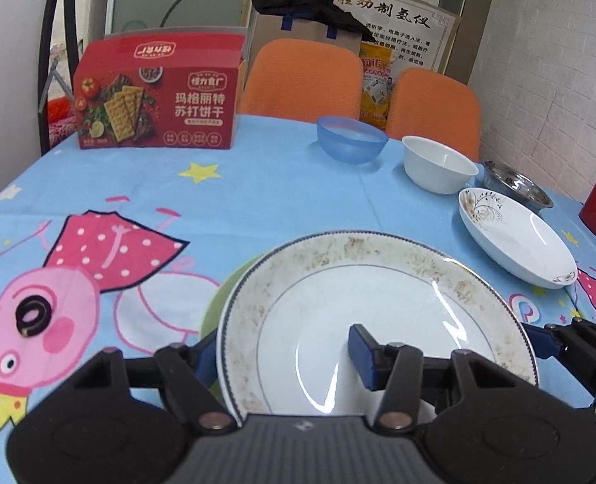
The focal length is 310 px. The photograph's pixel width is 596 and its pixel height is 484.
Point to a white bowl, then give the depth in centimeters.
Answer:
(440, 170), 34.5 centimeters

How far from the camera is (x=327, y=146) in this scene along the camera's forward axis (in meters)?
0.390

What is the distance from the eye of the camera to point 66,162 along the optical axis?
31.3 cm

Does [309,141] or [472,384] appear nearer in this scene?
[472,384]

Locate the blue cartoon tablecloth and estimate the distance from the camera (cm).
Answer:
[133, 213], 25.1 cm

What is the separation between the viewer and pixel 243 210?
0.281 m

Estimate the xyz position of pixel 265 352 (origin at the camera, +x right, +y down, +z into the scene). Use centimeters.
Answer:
(-1.6, 5.4, 14.3)

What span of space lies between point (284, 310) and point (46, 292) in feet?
0.584

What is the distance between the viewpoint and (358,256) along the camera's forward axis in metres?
0.198

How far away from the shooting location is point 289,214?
11.28 inches

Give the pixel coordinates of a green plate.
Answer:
(219, 300)

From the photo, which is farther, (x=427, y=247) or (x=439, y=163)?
(x=439, y=163)

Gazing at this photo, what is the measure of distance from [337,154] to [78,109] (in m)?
0.367

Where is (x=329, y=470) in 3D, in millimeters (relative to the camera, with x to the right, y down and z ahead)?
(5, 41, 44)

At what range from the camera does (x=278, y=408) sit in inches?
4.89

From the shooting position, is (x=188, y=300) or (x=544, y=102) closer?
(x=188, y=300)

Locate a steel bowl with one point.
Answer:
[518, 186]

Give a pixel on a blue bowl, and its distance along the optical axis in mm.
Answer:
[351, 143], 366 mm

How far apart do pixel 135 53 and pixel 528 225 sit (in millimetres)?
572

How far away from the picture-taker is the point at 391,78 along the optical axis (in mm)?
1245

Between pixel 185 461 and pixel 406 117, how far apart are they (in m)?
1.051

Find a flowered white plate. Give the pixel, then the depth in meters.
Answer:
[516, 238], 0.336 meters

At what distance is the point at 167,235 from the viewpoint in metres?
0.236
